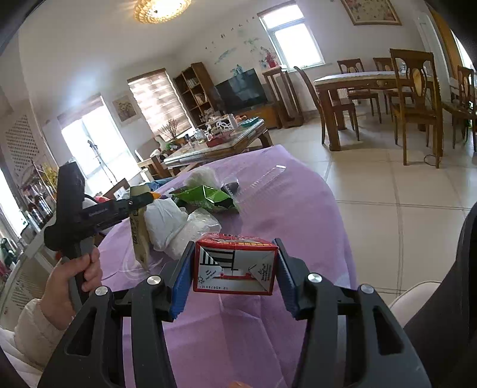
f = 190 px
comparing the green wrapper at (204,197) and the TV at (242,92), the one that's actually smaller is the green wrapper.
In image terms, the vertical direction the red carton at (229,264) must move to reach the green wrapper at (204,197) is up.
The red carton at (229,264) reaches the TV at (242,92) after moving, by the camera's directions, 7 inches right, 86 inches up and 124 inches forward.
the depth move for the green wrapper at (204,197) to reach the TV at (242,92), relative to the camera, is farther
